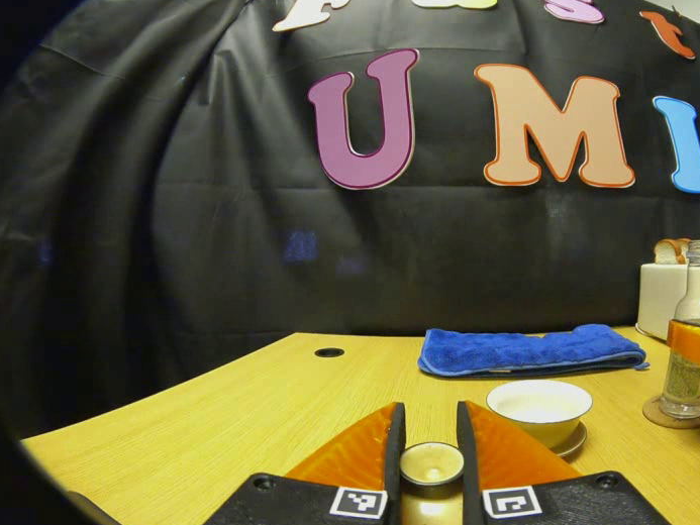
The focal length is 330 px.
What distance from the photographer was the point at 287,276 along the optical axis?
71.0 centimetres

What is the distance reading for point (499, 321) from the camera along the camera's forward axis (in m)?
0.59

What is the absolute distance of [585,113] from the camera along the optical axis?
48.0cm

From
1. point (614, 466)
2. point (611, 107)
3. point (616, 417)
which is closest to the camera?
point (614, 466)

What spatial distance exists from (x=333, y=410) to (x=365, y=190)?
0.48 m

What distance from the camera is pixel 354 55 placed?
640 millimetres

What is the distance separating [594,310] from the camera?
0.52 metres

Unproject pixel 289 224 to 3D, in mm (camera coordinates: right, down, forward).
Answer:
(-136, -93, 703)

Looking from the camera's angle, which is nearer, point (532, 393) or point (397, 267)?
point (532, 393)

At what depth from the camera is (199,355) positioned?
0.66m

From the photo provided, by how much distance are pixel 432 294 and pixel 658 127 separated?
0.71 m

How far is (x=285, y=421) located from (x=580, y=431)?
0.943 ft

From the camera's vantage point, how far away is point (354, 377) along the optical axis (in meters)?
0.44

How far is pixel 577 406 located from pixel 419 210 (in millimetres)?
503

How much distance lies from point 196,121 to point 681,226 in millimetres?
1154

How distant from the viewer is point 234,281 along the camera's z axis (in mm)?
700

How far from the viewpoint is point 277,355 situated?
561mm

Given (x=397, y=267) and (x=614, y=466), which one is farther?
(x=397, y=267)

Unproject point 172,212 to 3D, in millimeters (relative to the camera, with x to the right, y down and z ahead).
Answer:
(-392, -118, 619)

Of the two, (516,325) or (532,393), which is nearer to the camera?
(532,393)

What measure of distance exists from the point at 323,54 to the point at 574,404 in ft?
2.99

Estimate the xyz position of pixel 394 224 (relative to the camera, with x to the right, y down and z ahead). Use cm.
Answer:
(8.7, -8.6, 63.7)

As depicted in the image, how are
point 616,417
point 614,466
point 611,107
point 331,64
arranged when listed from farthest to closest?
point 331,64
point 611,107
point 616,417
point 614,466
